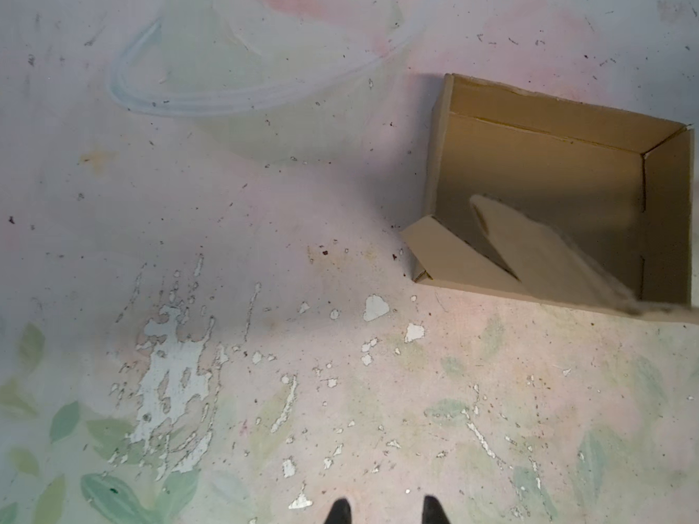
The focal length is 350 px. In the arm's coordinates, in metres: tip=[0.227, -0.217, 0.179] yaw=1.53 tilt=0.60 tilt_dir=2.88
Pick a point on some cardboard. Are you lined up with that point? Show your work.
Cardboard: pixel (558, 190)
Going straight down, the gripper lands at: (344, 411)
Gap right in the image ≈ 0.182 m
Gap up in the image ≈ 0.171 m
Image right, in the arm's axes = (cos(yaw), sin(yaw)) = (cos(1.53), sin(1.53)) = (0.041, 0.999)
Image up, in the arm's axes = (-sin(yaw), cos(yaw)) = (-0.999, 0.041)
Move = gap right * image right + gap up * image up = 0.182 * (0.041, 0.999) + 0.171 * (-0.999, 0.041) = (-0.163, 0.189) m
New position = tip + move = (0.227, -0.217) + (-0.163, 0.189) = (0.064, -0.028) m
Distance to move = sqrt((-0.163)^2 + 0.189^2) = 0.250 m
Lined up (within 0.02 m)? 0.250 >= 0.02, so no
